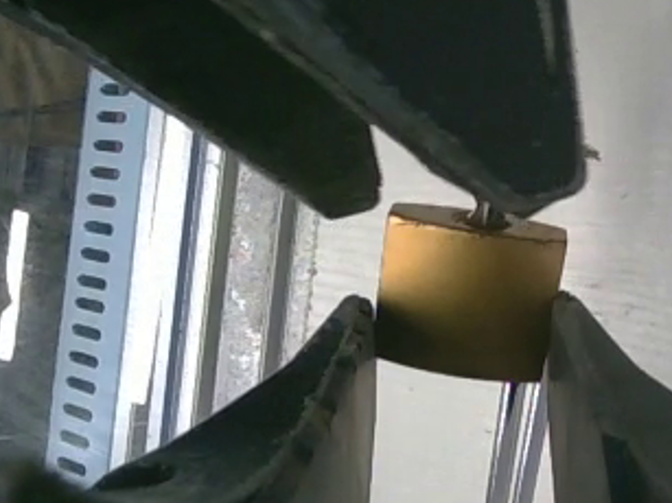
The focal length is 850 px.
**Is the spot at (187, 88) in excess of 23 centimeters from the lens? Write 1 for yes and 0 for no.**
0

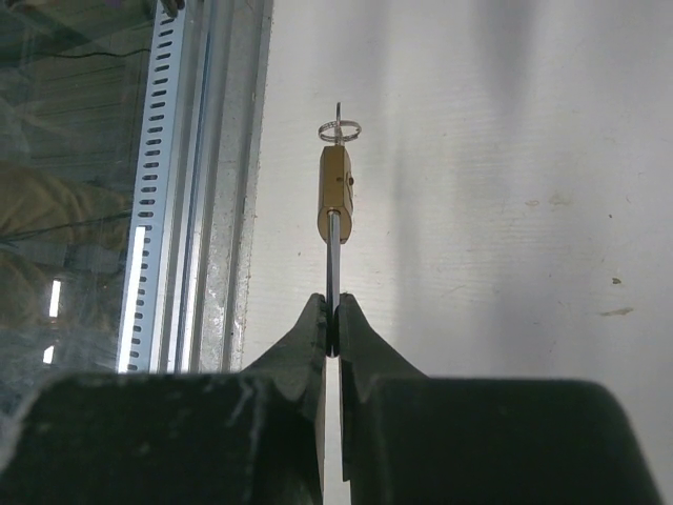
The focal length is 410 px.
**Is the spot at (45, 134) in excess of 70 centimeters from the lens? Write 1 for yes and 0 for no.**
0

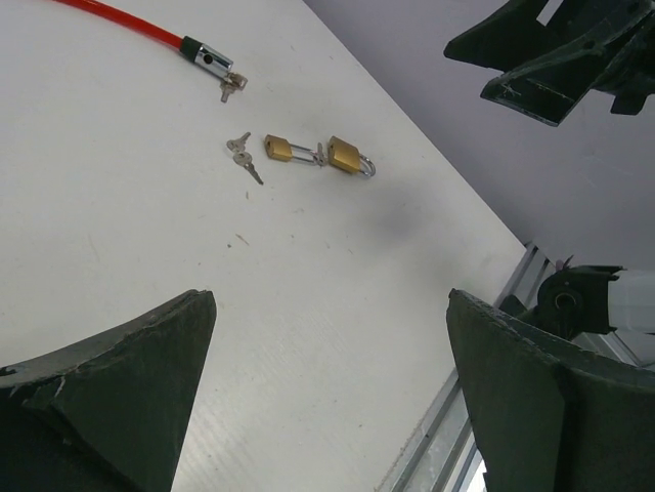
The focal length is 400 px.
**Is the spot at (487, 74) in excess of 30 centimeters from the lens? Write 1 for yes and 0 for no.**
1

